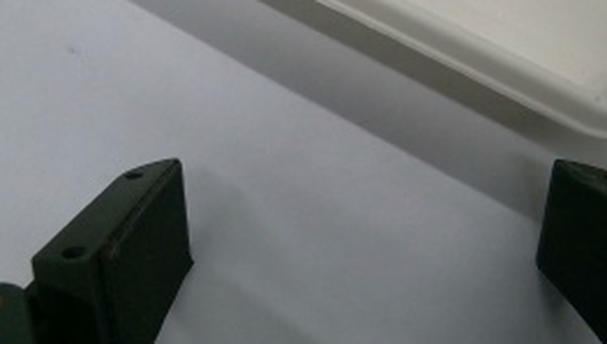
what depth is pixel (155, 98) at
12.1 centimeters
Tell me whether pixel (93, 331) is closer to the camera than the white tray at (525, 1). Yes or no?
yes
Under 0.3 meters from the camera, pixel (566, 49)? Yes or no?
yes
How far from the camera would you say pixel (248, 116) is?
11.8 centimeters
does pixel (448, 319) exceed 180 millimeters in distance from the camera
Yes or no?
no
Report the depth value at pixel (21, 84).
12.4 centimeters
